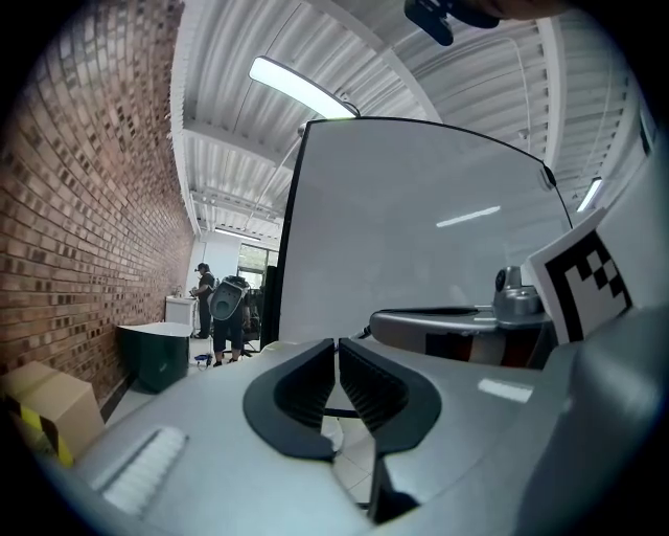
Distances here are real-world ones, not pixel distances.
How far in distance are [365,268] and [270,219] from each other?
3.389 metres

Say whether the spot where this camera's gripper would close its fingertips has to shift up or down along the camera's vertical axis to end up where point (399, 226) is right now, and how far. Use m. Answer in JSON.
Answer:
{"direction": "up", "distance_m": 0.145}

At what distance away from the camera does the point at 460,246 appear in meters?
0.324

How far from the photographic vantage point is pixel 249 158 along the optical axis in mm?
1885

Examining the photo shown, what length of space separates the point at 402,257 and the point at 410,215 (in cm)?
11.0

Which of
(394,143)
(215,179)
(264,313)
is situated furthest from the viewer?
(215,179)

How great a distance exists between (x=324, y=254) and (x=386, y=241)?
14.3cm

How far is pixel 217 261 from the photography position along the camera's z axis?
322.5cm

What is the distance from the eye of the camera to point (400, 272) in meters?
0.328

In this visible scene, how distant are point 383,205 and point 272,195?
2.982 metres

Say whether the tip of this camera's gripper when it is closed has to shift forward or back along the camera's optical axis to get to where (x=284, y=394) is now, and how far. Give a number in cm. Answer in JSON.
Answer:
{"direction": "back", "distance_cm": 5.1}

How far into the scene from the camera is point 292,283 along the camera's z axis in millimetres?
346

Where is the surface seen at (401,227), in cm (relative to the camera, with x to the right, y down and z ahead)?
(15.6, -8.9, 34.9)

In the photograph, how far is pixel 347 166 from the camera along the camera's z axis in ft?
1.330

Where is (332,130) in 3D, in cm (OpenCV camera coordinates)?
(-0.9, -47.6, 45.5)

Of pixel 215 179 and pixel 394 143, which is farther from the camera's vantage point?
pixel 215 179

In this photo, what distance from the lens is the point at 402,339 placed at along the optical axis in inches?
4.41

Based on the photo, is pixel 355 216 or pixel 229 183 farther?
pixel 229 183

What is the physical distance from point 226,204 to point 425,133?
342.5 cm

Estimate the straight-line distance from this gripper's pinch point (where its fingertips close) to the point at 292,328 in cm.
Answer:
25.1

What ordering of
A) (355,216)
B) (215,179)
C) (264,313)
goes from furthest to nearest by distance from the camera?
(215,179)
(355,216)
(264,313)

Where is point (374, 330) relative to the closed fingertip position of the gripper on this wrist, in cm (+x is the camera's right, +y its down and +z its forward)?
(2.7, 0.5, 2.4)

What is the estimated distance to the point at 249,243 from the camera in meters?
3.580

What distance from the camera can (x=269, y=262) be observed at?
3674 mm

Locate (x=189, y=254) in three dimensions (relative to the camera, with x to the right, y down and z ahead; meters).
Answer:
(-3.373, -0.245, 2.883)

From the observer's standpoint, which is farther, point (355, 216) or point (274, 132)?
point (274, 132)

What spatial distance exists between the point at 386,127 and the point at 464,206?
382 mm
